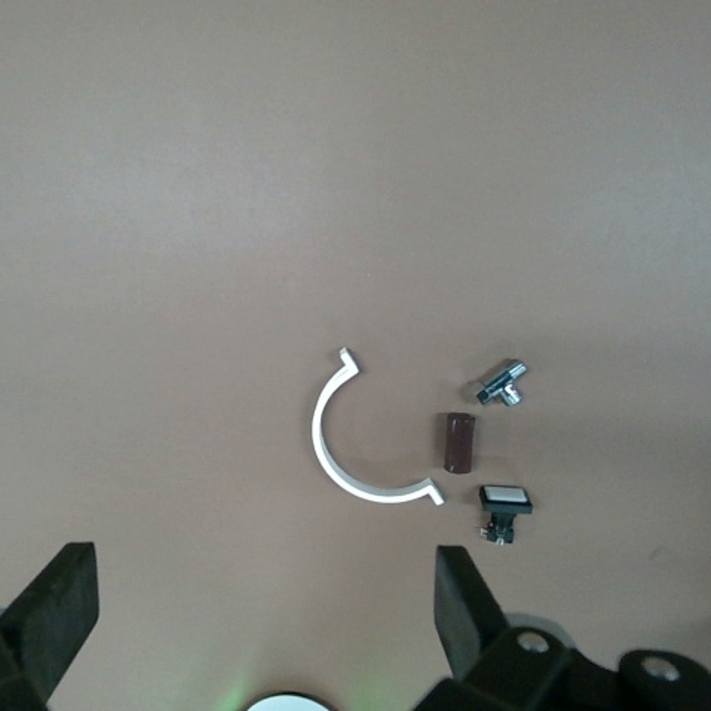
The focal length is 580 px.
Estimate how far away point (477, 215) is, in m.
0.59
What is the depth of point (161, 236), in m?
0.63
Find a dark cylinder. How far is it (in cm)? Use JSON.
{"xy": [460, 425], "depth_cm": 60.6}
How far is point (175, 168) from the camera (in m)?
0.61
